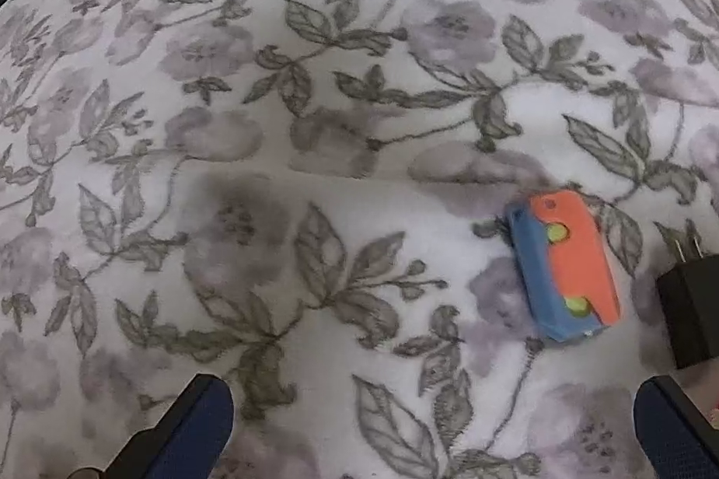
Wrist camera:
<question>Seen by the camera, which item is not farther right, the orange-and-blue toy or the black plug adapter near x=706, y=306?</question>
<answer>The orange-and-blue toy</answer>
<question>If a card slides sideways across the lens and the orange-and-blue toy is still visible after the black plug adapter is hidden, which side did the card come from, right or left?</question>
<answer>Right</answer>
